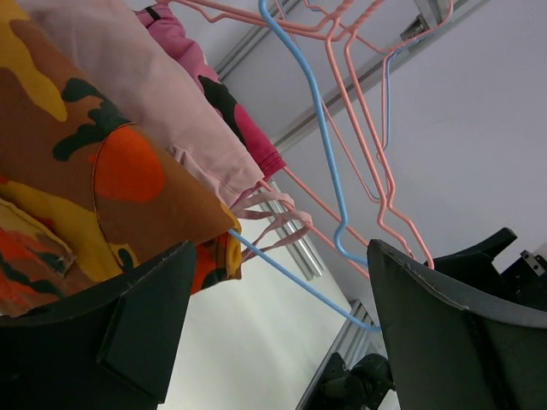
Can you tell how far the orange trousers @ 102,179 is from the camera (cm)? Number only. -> 23
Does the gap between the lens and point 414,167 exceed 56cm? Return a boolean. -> true
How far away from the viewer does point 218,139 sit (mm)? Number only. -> 289
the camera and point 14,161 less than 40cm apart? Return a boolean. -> true
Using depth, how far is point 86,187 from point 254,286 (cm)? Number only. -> 46
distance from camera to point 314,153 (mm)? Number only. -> 861
